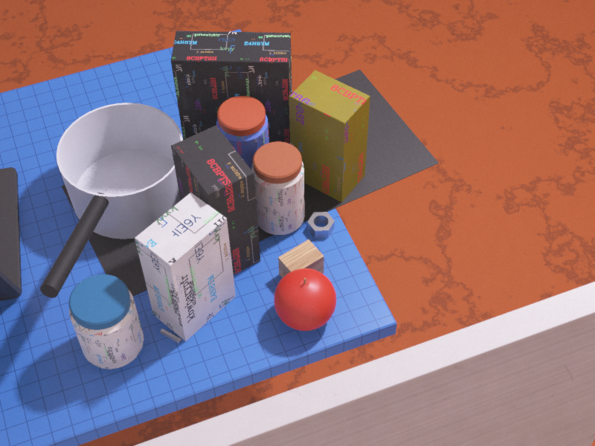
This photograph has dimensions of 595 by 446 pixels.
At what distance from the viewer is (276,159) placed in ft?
4.025

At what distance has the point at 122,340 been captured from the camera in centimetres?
113.9

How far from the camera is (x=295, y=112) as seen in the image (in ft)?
4.138

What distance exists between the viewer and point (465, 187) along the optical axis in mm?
2281

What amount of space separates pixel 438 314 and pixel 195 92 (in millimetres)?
980

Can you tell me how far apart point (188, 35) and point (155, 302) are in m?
0.356

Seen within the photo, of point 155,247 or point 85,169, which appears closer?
point 155,247

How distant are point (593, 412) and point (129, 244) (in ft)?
2.394

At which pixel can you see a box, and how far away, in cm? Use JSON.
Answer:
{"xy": [187, 265], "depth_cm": 110.6}

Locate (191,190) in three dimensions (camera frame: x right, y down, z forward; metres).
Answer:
(-0.131, -0.040, 1.175)

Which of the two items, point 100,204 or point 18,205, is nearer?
point 100,204

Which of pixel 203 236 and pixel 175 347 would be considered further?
pixel 175 347

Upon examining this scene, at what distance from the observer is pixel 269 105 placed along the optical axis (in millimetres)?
1288

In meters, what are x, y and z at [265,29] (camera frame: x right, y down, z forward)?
(-0.088, -0.537, 2.639)

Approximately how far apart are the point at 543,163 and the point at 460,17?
1.843ft

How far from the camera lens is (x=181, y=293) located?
1.129 metres

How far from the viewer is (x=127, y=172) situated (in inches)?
54.15

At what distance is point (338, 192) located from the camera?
4.359ft
